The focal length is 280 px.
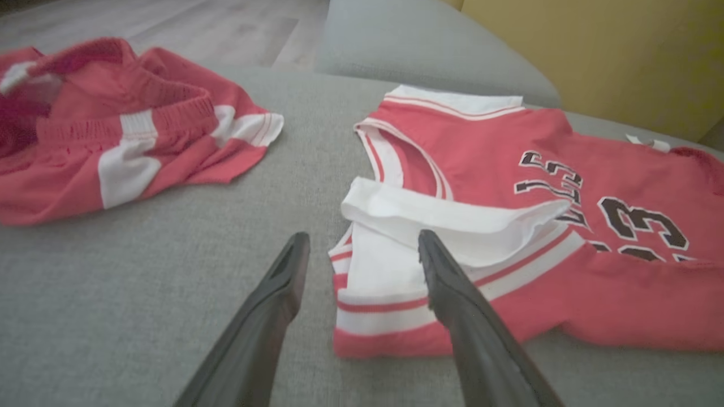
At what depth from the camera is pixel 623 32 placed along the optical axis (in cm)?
52.9

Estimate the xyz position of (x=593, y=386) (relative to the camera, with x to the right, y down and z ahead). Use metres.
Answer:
(0.125, 0.093, 0.142)

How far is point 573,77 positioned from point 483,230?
741 mm

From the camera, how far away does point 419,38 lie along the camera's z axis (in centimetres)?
61.7

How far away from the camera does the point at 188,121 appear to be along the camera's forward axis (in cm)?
18.2

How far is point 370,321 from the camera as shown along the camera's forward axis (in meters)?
0.126

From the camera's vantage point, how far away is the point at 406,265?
5.84 inches

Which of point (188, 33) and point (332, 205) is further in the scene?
point (188, 33)

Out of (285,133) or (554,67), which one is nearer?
(285,133)

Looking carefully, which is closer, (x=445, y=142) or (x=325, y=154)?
(x=325, y=154)

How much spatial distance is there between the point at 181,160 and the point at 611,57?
80.1 cm

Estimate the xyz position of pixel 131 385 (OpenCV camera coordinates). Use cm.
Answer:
(-10.1, 7.4, 11.5)

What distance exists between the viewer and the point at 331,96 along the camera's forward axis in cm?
31.0

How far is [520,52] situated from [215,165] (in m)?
1.000

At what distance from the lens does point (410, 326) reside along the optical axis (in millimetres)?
129

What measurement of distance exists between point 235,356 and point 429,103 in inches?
11.63

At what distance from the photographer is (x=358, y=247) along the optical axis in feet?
0.503
